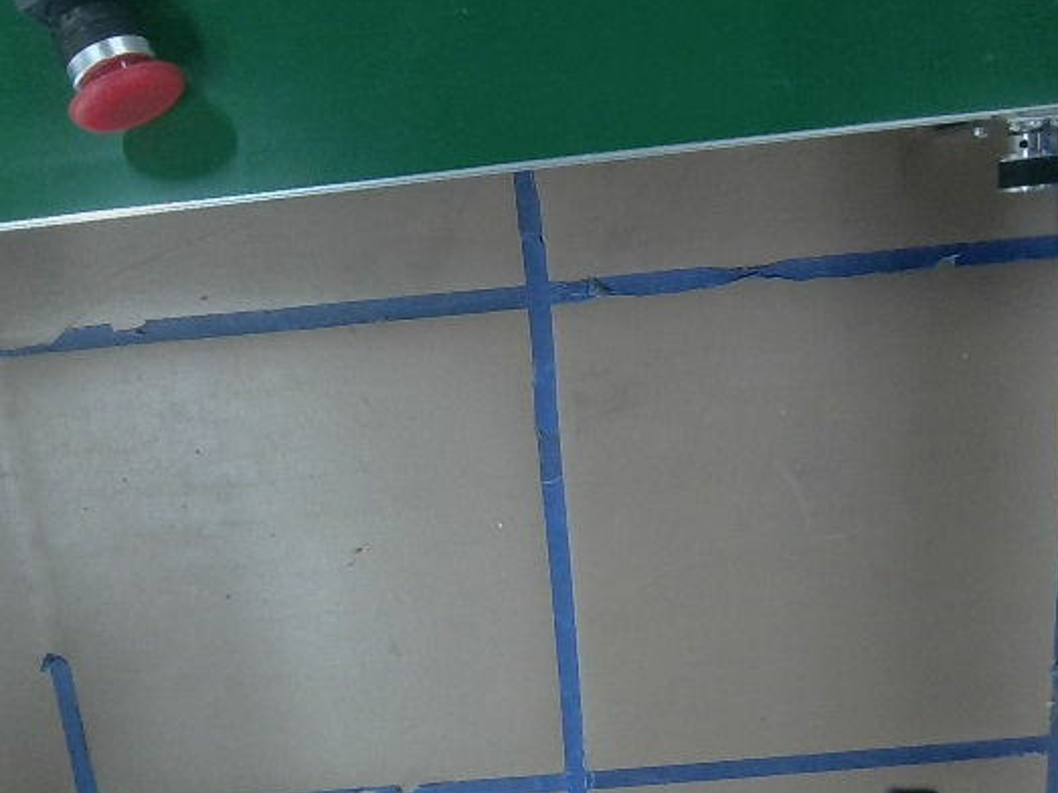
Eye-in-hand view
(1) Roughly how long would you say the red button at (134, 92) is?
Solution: 39 mm
